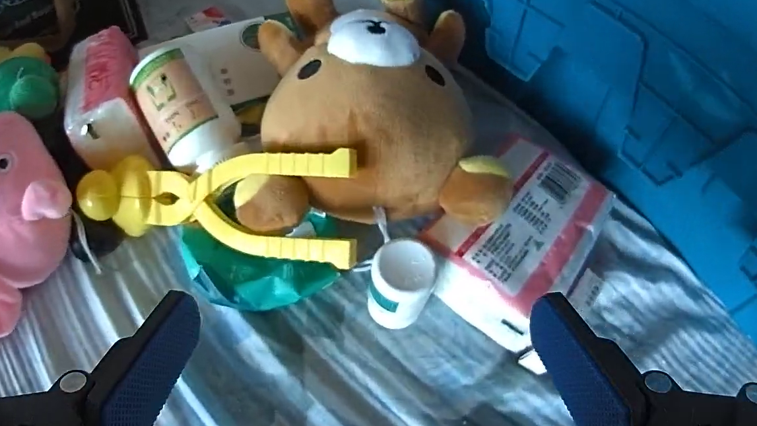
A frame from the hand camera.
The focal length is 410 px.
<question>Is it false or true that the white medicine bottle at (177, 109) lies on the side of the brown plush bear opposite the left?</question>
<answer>false</answer>
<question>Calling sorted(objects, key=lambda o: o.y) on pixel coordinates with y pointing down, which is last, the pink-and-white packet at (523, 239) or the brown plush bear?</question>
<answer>the pink-and-white packet</answer>
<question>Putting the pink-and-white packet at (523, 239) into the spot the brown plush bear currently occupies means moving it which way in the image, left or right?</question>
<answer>left</answer>
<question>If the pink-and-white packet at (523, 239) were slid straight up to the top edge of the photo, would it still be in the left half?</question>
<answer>no</answer>
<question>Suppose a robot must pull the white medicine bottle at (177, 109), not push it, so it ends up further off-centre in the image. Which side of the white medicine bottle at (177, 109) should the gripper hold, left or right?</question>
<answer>left</answer>
